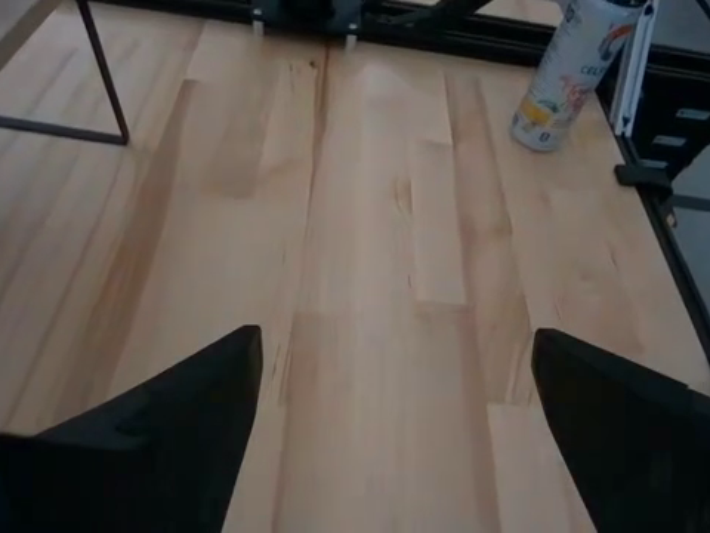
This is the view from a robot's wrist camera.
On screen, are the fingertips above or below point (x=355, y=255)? below
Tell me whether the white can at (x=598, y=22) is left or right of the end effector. right
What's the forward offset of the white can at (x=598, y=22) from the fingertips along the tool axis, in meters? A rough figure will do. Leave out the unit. 0.34
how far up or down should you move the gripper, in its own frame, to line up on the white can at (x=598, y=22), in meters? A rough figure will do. up 0.11
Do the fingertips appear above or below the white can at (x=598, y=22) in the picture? below
